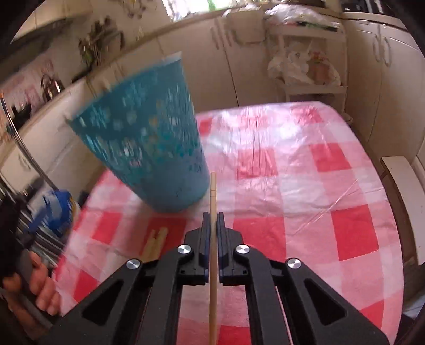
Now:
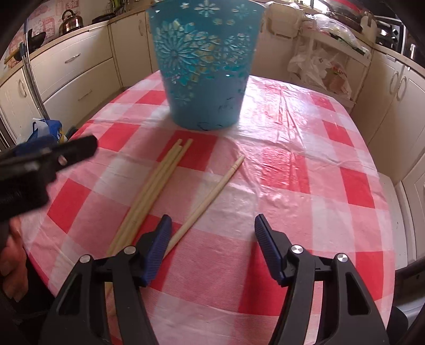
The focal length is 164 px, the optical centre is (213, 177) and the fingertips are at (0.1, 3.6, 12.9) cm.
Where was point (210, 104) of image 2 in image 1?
[167, 195]
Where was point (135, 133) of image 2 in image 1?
[120, 223]
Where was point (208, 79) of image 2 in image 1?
[154, 174]
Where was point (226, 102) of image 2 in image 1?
[181, 185]
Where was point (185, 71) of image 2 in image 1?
[130, 175]
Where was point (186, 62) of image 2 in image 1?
[126, 169]
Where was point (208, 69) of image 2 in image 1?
[150, 168]
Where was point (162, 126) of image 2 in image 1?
[139, 213]
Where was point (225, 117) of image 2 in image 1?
[188, 197]
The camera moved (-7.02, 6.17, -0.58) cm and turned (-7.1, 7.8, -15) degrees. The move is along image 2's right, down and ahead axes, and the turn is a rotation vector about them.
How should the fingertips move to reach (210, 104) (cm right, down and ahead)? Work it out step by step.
Same point in image 1: (167, 195)
Lens distortion: small
With the camera's turn undone = (167, 195) rotated by (7.1, -7.8, 15) degrees = (142, 159)
Shift in x = 142 - 210 = -68 px
Pixels from centre = 142 - 213 = -71 px
Depth = (focal length * move right - pixels from centre * move ahead) / shift = (164 * (-7.02) - (-71) * (-0.58)) / (-68) = (-1151.28 - 41.18) / (-68) = -1192.46 / (-68) = 17.5 cm
Right of the camera: about -0.4 cm
Down from the camera: about -8.4 cm
Offset = (right, down, depth) - fingertips = (-0.4, -8.4, 17.5) - (0.1, 3.6, 12.9) = (-0.5, -12.0, 4.6) cm
Between the fingers? no
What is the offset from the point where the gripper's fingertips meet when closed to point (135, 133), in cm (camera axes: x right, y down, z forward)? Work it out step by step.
Same point in image 1: (120, 223)
Lens distortion: too large to triangulate
Estimated depth: about 19.4 cm
Right of the camera: about -10.3 cm
Down from the camera: about -5.8 cm
Offset = (right, down, depth) - fingertips = (-10.3, -5.8, 19.4) - (0.1, 3.6, 12.9) = (-10.4, -9.4, 6.5) cm
Between the fingers? no
